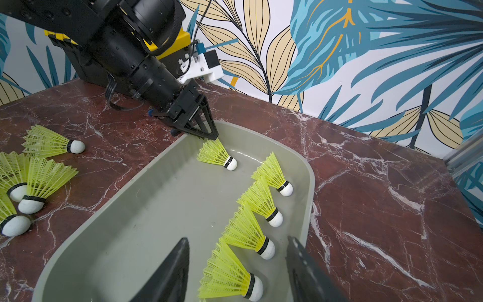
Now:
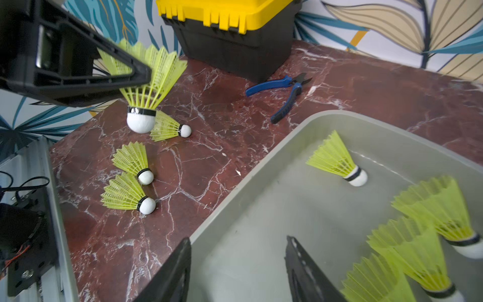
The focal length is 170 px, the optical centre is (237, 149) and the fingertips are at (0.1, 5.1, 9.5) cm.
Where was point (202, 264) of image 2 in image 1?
[94, 264]
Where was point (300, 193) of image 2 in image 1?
[192, 182]
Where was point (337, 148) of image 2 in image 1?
[215, 144]
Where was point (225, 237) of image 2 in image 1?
[122, 232]
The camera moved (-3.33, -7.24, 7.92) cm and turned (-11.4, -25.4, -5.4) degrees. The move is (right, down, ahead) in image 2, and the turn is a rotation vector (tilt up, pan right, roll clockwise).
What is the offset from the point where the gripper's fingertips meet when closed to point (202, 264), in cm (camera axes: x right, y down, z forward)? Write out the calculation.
In image 1: (94, 264)
Lens distortion: small
With the camera's turn undone = (94, 264) rotated by (11.4, 25.4, 5.4) degrees = (193, 196)
Parallax in y = 196 - 264 = -68 px
Pixels from centre = 196 - 149 = 47 px
Depth = (focal length · move down - pixels from centre · move ahead) / parallax = (170 · (-7.24) - 47 · 7.92) / (-68) = (-1230.8 - 372.24) / (-68) = -1603.04 / (-68) = 23.6 cm
Right of the camera ≈ -4.8 cm
Down from the camera ≈ 15.1 cm
From the fingertips = (right, down, depth) - fingertips = (-4.8, 15.1, 23.6) - (0.1, 5.1, 9.5) = (-4.9, 10.0, 14.1) cm
Between the fingers? no
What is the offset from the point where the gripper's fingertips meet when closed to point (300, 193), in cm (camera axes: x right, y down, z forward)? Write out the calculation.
In image 1: (192, 182)
Lens distortion: small
With the camera's turn undone = (192, 182) rotated by (11.4, 25.4, 5.4) degrees = (268, 146)
Parallax in y = 146 - 193 = -47 px
Pixels from centre = 146 - 149 = -3 px
Depth = (focal length · move down - pixels from centre · move ahead) / parallax = (170 · (-7.24) - (-3) · 7.92) / (-47) = (-1230.8 - (-23.76)) / (-47) = -1207.04 / (-47) = 25.7 cm
Right of the camera ≈ 9.5 cm
Down from the camera ≈ 6.3 cm
From the fingertips = (right, down, depth) - fingertips = (9.5, 6.3, 25.7) - (0.1, 5.1, 9.5) = (9.4, 1.2, 16.2) cm
Between the fingers? no
